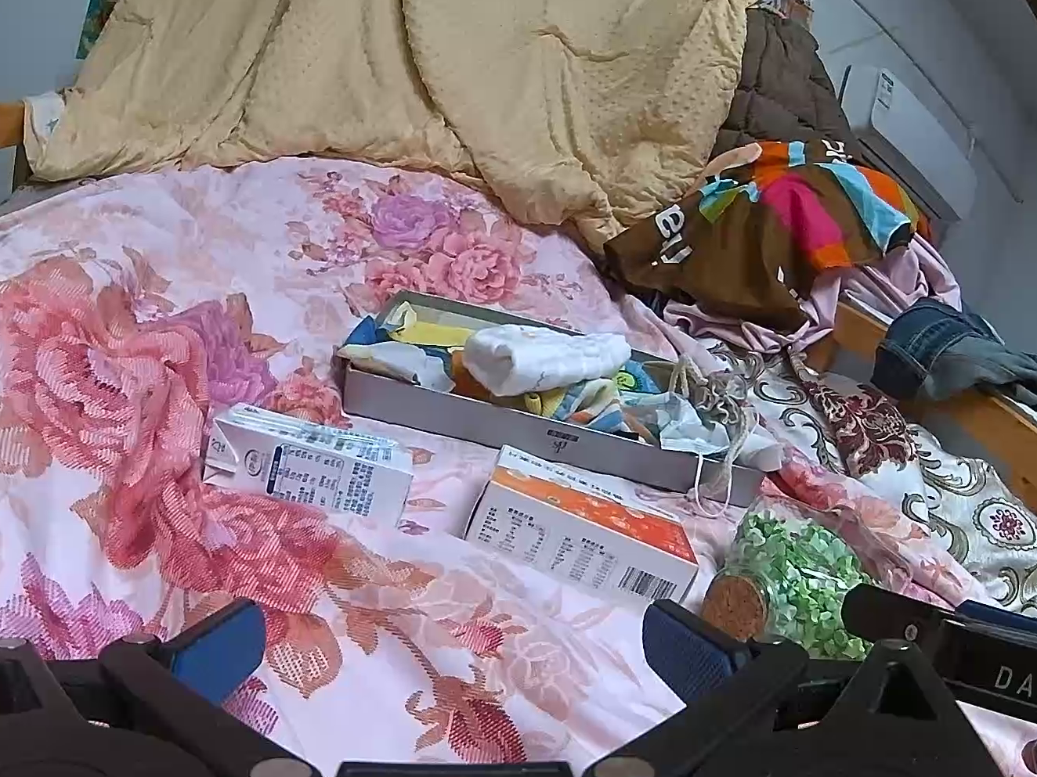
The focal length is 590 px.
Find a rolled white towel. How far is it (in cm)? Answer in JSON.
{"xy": [546, 360], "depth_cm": 40.6}
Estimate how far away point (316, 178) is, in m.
0.737
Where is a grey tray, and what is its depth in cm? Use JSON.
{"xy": [526, 426], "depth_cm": 43.3}
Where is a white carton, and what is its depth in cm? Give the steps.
Location: (311, 465)
Edges: (211, 438), (409, 490)
Size in the image = √((409 − 211)² + (490 − 438)²) = 205 px
Actual size ≈ 11.0 cm
Distance from the camera = focal length × actual size / size in the image = 590 × 11.0 / 205 = 31.7 cm
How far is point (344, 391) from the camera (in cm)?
43.5
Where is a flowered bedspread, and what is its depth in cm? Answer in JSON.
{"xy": [80, 411], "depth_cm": 22.3}
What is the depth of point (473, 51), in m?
0.901
